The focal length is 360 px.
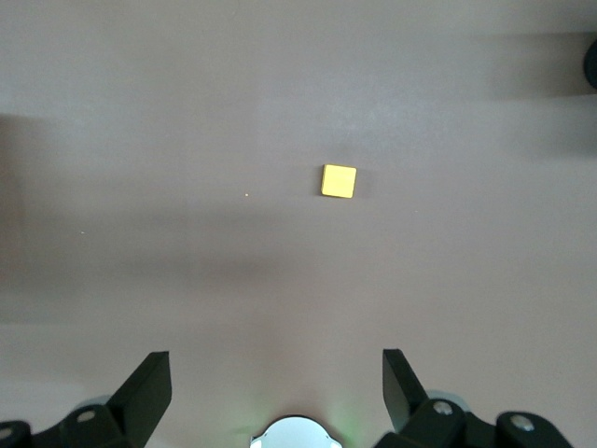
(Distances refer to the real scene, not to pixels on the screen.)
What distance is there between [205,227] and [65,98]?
1.062 ft

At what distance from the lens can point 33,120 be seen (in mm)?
624

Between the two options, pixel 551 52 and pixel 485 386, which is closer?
pixel 551 52

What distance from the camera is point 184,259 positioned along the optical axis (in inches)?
26.29

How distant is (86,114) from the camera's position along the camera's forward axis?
2.035ft

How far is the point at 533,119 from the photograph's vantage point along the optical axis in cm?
60.5

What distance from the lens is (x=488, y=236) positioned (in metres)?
0.646

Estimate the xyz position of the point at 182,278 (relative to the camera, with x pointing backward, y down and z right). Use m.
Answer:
(-0.675, 0.099, -0.222)

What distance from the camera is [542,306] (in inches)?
26.32

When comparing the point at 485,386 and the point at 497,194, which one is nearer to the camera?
the point at 497,194

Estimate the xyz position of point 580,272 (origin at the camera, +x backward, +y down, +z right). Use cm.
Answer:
(-65.4, 8.5, 51.2)

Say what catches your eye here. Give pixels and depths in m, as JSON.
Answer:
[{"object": "block", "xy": [340, 181], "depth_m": 0.589}]

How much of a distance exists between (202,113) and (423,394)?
0.595 m

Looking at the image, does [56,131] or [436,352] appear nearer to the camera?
[56,131]

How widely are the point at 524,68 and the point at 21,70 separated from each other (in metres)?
0.843

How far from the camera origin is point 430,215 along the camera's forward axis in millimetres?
641

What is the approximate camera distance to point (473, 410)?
28.12 inches

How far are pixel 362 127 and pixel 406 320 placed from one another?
0.365 meters
